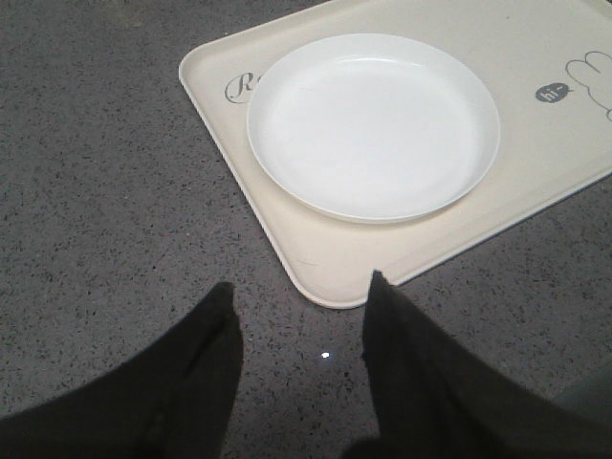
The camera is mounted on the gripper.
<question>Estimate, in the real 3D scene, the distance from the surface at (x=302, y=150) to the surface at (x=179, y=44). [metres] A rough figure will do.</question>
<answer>Roughly 0.17m in a straight line.</answer>
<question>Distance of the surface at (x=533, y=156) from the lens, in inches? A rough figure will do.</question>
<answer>Somewhere near 13in.</answer>
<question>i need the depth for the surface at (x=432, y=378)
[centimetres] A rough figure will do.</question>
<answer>Roughly 8cm from the viewpoint.</answer>
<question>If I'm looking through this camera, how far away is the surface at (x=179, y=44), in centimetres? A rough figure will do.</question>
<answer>About 43cm from the camera.</answer>
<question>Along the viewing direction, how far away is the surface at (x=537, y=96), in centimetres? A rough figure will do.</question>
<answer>Close to 37cm.</answer>
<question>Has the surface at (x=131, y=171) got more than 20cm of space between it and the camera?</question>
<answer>yep</answer>
